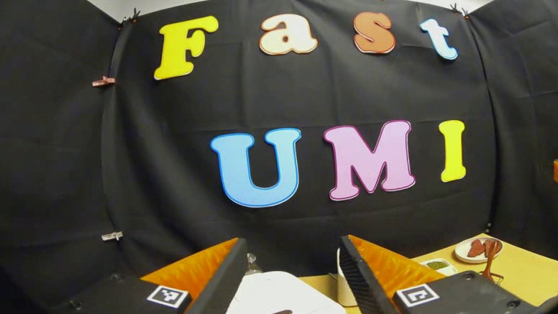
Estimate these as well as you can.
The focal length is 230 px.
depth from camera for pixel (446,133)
32 inches

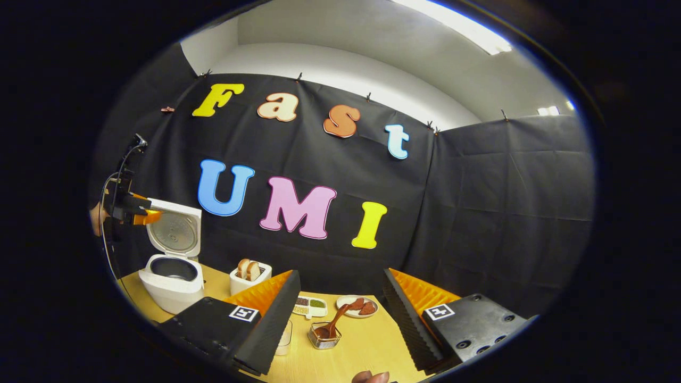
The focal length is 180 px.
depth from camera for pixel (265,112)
32 inches

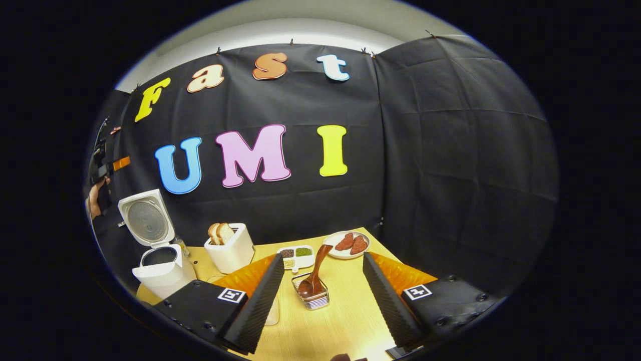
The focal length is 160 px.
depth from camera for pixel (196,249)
24 inches

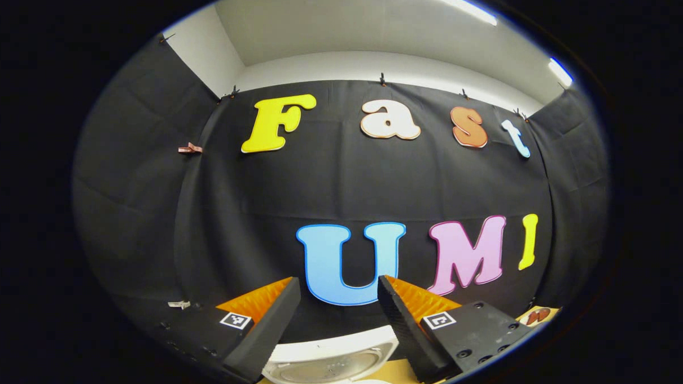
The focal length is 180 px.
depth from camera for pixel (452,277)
18 inches

